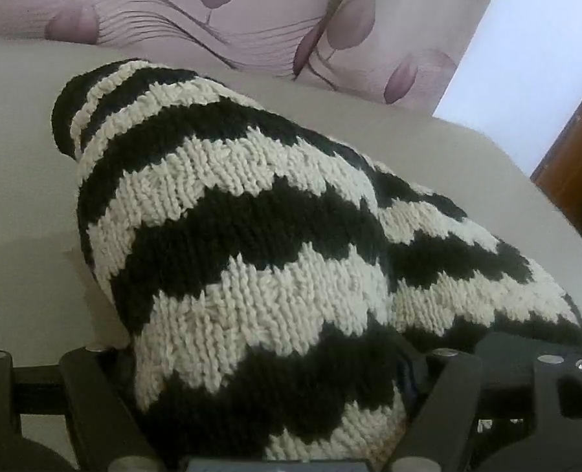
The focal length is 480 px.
- The point at (226, 311) is how far from the camera?
- About 0.083 m
- Which has the larger distance to the camera, the point at (549, 71) or the point at (522, 392)?
- The point at (549, 71)
- How far is it from the point at (226, 311) over to the point at (336, 361)?
- About 0.021 m
- Tell me how far into the scene the point at (576, 264) sits, measured from the camera.
- About 0.550 m
- Quick one: depth of the point at (320, 36)?
- About 0.537 m
- ok so the point at (254, 148) and the point at (336, 361), which one is further away from the camera in this shot
- The point at (254, 148)
- What is the direct line distance between the point at (549, 71) and the point at (254, 148)?
- About 0.850 m
- What's the distance between the point at (320, 36) and the point at (576, 264)?
- About 0.434 m
